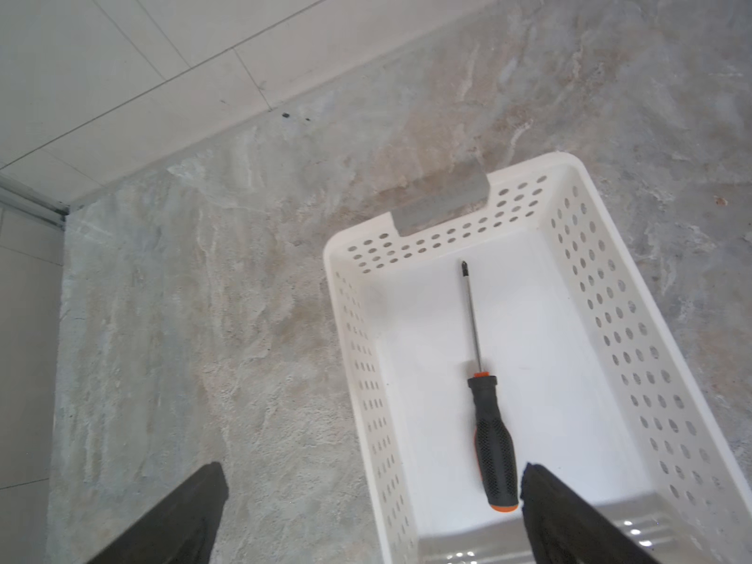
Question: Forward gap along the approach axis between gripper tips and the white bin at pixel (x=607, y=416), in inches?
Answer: 4.8 in

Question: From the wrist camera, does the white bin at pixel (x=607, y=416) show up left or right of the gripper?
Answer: right

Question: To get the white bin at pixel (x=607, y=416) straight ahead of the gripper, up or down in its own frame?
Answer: down

